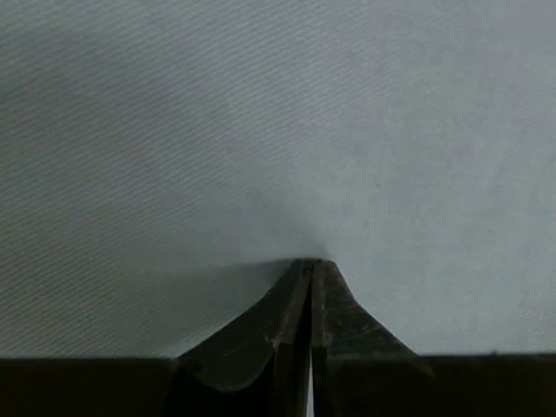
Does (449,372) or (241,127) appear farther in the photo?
(241,127)

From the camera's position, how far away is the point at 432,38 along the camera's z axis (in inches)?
5.01

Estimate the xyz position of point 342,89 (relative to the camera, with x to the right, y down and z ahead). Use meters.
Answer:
(0.016, -0.030, 0.128)

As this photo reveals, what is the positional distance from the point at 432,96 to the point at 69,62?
0.285 ft

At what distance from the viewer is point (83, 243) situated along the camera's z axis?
0.431 feet

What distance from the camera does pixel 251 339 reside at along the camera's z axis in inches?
3.42

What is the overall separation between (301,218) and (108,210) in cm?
4.8

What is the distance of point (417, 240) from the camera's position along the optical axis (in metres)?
0.146

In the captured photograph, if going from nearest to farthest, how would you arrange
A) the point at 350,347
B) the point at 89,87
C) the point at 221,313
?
the point at 350,347, the point at 89,87, the point at 221,313

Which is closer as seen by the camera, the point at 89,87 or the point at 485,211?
the point at 89,87

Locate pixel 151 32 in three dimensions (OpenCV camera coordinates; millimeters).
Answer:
(-28, -39, 118)

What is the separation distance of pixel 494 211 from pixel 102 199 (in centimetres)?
10.7

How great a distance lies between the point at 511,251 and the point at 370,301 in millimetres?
47

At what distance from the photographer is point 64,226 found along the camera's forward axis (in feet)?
0.424

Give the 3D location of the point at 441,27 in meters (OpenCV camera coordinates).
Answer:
(0.041, -0.046, 0.127)

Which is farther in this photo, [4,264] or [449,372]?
[4,264]

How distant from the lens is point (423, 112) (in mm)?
133

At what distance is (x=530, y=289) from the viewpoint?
6.25 inches

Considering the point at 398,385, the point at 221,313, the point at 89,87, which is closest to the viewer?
the point at 398,385

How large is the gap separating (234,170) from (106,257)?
0.127ft

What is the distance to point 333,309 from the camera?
0.330 feet

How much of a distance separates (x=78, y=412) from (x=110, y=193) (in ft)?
0.329

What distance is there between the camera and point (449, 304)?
0.155 metres
